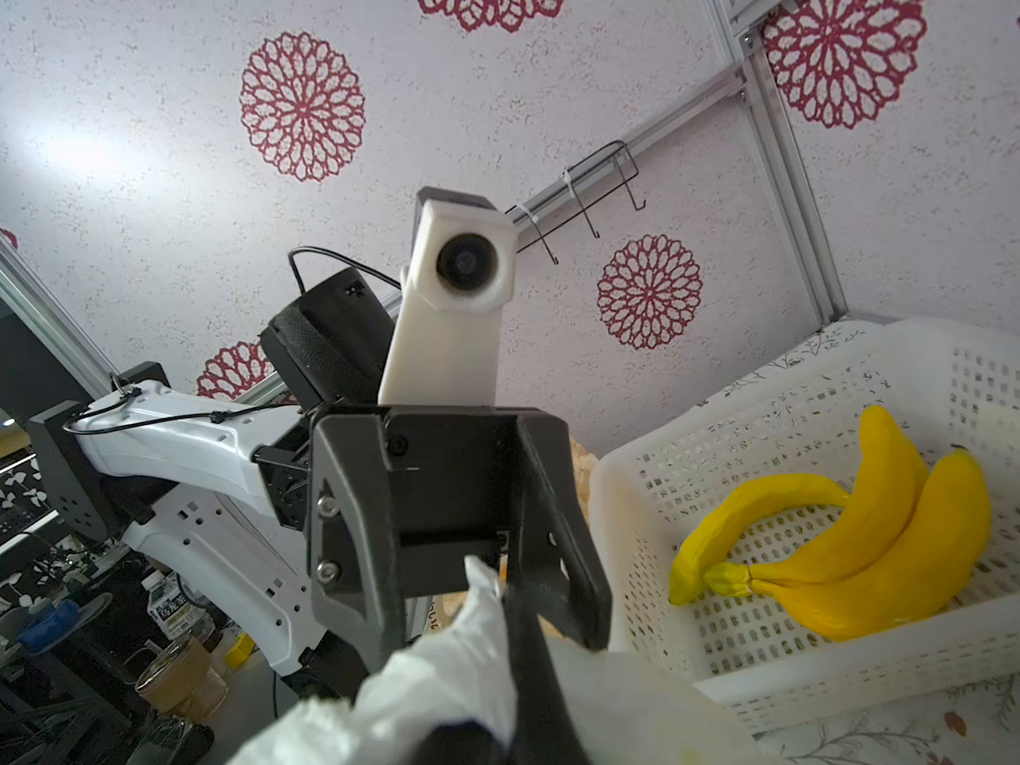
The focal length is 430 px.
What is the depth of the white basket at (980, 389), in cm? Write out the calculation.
True size: about 26.8 cm
Edge pixels: (827, 353), (908, 696)
Size in the image = sqrt((908 - 827)^2 + (696 - 353)^2) = 352 px
Depth = focal length * true size / size in the image = 430 * 26.8 / 352 = 32.7 cm
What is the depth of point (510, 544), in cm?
16.0
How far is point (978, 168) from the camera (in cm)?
41.8
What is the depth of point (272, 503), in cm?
29.0
